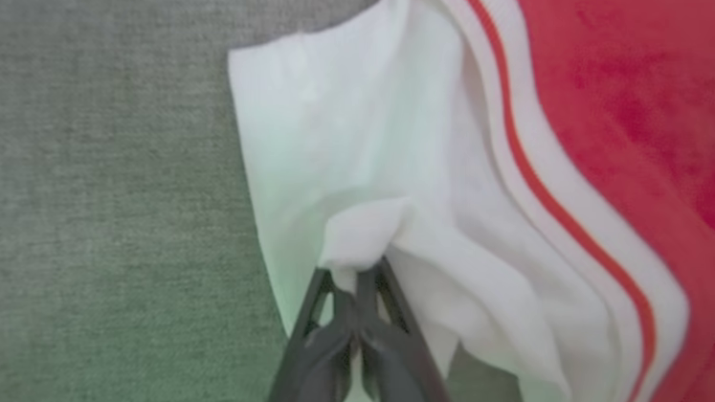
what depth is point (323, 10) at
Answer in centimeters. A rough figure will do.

roughly 11 centimeters

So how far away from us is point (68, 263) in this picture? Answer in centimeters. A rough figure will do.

roughly 10 centimeters

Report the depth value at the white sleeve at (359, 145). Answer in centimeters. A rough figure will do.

roughly 11 centimeters

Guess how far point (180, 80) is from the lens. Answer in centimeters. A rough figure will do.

roughly 11 centimeters

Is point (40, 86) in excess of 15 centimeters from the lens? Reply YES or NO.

NO

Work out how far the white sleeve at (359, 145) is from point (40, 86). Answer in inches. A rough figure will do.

roughly 3 inches

